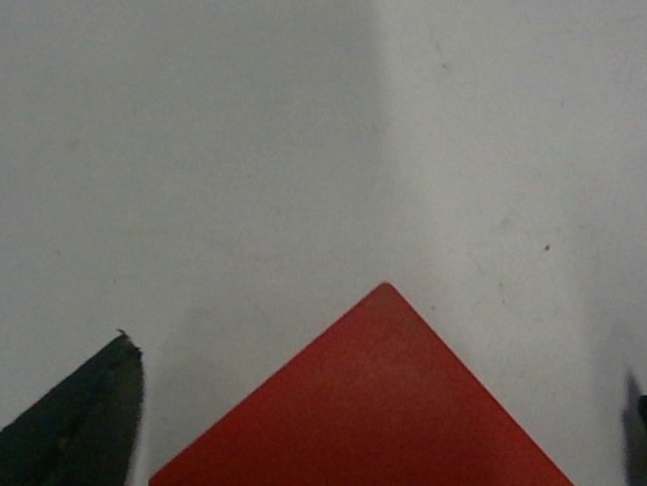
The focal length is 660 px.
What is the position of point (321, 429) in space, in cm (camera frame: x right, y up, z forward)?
(0.0, -2.3, 8.1)

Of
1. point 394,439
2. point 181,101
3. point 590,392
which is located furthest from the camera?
point 181,101

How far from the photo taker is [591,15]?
13.1 cm

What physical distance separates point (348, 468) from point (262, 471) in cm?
1.0

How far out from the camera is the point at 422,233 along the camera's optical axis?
0.11m

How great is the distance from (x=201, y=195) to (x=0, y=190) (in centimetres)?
3.6

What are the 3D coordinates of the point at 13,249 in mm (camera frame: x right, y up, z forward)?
(-53, -1, 115)

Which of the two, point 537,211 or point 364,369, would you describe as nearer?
point 364,369

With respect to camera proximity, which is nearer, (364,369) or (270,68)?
(364,369)

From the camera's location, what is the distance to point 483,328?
0.11m

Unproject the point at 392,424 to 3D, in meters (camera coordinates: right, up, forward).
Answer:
(0.008, -0.022, 0.082)

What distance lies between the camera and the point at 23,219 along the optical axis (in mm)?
116

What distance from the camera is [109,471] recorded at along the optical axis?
0.09 metres

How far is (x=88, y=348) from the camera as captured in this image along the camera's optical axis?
0.354 feet

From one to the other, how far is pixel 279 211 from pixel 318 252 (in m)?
0.01

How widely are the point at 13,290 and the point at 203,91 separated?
4.9cm

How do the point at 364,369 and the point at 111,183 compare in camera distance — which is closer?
the point at 364,369

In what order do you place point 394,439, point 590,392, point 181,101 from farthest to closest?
1. point 181,101
2. point 590,392
3. point 394,439

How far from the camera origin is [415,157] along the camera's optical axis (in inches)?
4.71

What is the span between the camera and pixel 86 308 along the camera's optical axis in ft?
0.36

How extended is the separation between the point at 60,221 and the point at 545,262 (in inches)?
3.33

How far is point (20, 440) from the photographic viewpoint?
0.08 m

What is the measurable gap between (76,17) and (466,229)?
88 mm
